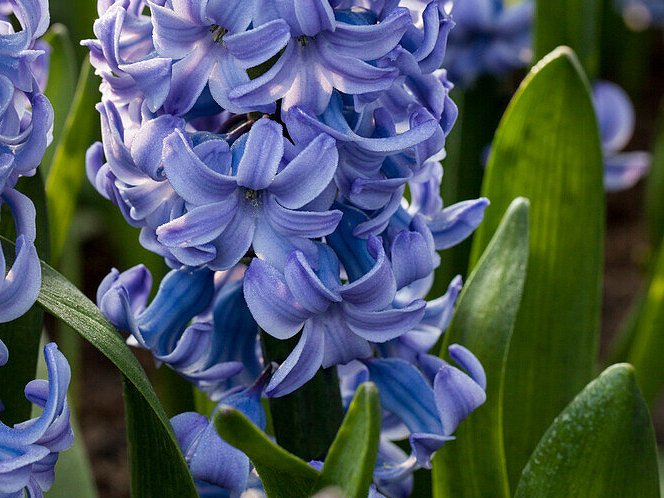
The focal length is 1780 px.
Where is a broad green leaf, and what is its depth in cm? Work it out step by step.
Location: (557, 246)
Opposite edges: (511, 487), (554, 51)
Span in the image = √((554 − 511)² + (487 − 51)²) = 438 px
True span ≈ 8.5 cm
Distance = focal length × true span / span in the image = 1780 × 8.5 / 438 = 34.5 cm
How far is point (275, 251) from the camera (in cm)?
26.6
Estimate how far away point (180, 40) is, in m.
0.264
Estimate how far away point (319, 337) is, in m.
0.270
